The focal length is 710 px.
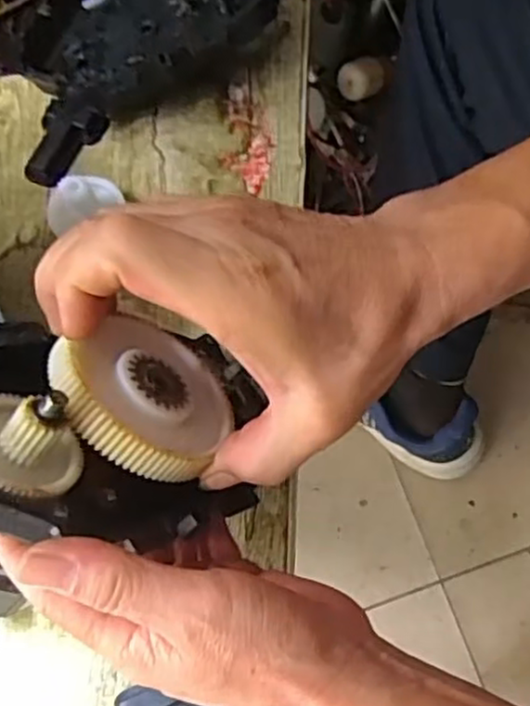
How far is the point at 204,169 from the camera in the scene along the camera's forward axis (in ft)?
1.618

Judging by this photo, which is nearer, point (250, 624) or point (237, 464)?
point (250, 624)

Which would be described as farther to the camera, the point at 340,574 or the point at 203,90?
the point at 340,574

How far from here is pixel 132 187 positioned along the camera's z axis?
0.496 meters

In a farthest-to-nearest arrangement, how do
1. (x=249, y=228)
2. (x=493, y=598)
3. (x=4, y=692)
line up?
(x=493, y=598) → (x=4, y=692) → (x=249, y=228)

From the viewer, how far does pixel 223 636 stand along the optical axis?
0.243 m

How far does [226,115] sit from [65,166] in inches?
4.29

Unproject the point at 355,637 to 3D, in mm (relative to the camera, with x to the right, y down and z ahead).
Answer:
(36, 116, 272)

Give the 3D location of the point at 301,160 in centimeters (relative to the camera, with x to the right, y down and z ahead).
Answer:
(2.6, -12.0, 48.7)

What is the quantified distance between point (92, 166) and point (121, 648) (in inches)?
13.19

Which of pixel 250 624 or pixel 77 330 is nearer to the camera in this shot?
pixel 250 624

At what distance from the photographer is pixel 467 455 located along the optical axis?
811 millimetres

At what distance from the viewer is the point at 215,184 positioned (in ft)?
1.600

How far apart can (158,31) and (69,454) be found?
31.6cm

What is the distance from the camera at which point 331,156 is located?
85.7cm

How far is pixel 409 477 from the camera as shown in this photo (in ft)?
2.806

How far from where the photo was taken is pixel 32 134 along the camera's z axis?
52.3cm

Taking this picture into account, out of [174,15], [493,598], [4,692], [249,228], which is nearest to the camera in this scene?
[249,228]

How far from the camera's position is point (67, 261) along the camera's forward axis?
0.263 meters

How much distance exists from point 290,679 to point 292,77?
0.401 meters

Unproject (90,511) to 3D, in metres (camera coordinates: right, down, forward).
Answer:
(-0.074, 0.070, 0.311)

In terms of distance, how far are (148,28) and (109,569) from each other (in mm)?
375

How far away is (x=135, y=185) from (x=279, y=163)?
0.093 metres
